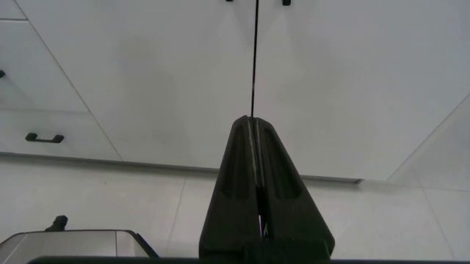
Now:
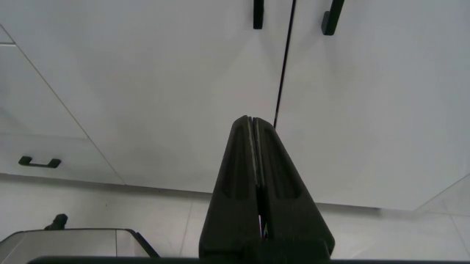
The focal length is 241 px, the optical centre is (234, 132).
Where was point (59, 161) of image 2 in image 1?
[62, 137]
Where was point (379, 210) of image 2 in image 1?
[357, 183]
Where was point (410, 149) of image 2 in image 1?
[375, 118]
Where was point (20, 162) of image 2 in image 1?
[26, 138]
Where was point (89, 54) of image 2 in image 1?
[91, 28]
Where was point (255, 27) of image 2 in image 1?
[228, 1]
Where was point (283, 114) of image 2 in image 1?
[260, 84]
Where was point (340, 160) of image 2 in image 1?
[315, 131]
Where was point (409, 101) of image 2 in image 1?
[366, 70]
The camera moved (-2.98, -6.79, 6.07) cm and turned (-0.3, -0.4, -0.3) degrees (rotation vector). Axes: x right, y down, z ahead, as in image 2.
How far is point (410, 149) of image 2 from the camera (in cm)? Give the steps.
Match in image 1: (375, 118)
Lens distortion: small
With the camera's turn undone = (375, 118) rotated by (0.3, 0.4, 0.3) degrees = (377, 117)
Disparity in x = 377 - 410 = -33 px
Pixels from centre = 377 - 234 = 143 px
Depth = (focal length * move right - pixels from centre * move ahead) / disparity = (241 * (-2.98) - 143 * 6.07) / (-33) = (-718.18 - 868.01) / (-33) = -1586.19 / (-33) = 48.1 cm
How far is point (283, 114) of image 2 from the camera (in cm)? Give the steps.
Match in image 1: (260, 84)
Lens distortion: small
With the camera's turn undone = (260, 84) rotated by (0.3, 0.4, 0.3) degrees = (262, 83)
Disparity in y = 83 - 114 = -31 px
Pixels from centre = 83 - 132 = -49 px
Depth = (focal length * move down - pixels from centre * move ahead) / disparity = (241 * (-6.79) - (-49) * 6.07) / (-31) = (-1636.39 - (-297.43)) / (-31) = -1338.96 / (-31) = 43.2 cm
